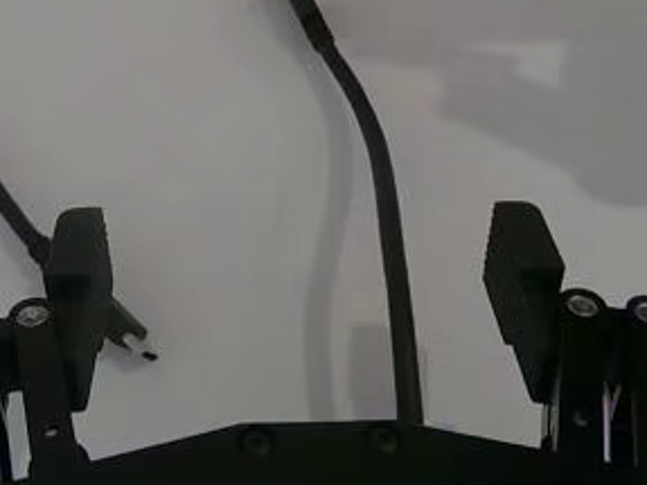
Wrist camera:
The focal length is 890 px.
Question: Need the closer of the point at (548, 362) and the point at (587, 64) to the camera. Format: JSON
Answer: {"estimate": "point at (548, 362)"}

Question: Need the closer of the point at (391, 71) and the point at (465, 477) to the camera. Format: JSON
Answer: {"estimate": "point at (465, 477)"}

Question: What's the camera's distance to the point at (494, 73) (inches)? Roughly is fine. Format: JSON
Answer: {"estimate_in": 10}

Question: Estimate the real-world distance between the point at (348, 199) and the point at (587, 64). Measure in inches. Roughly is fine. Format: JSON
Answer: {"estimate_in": 3}

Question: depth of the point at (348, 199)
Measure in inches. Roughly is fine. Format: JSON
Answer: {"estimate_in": 9}

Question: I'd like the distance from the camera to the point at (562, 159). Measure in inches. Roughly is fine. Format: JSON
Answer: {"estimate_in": 9}

